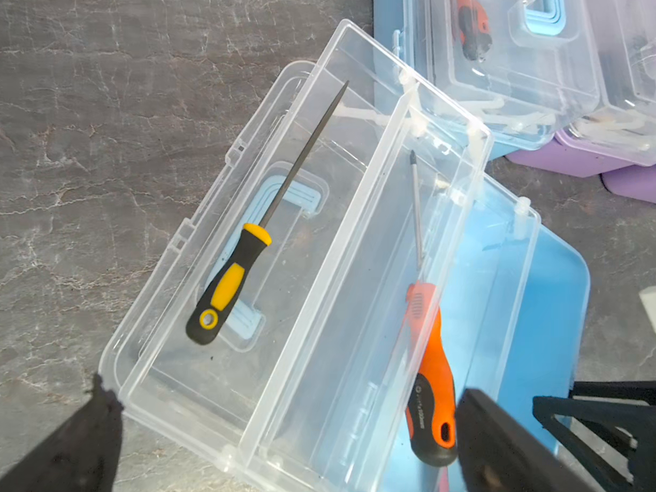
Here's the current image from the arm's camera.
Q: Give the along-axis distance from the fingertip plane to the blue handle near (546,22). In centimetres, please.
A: about 27 cm
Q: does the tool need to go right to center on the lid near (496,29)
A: yes
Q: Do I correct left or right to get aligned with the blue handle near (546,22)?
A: right
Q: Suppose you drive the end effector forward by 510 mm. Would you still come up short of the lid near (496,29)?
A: no
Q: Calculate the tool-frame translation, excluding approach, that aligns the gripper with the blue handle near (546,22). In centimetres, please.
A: right 22 cm and up 8 cm
